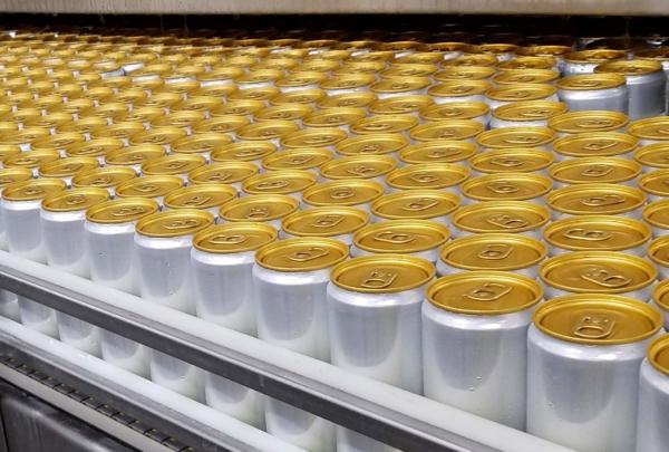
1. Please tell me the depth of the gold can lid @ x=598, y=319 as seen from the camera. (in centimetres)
The gold can lid @ x=598, y=319 sits about 60.9 cm away.
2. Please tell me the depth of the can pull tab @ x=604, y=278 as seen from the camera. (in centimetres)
The can pull tab @ x=604, y=278 sits about 64.3 cm away.
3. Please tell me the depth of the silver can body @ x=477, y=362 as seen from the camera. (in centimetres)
The silver can body @ x=477, y=362 sits about 62.4 cm away.
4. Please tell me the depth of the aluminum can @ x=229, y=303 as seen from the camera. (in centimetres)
The aluminum can @ x=229, y=303 sits about 72.6 cm away.
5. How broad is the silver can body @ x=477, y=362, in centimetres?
I'd say 6.1 cm.
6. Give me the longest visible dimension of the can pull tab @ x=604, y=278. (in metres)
Approximately 0.025 m.
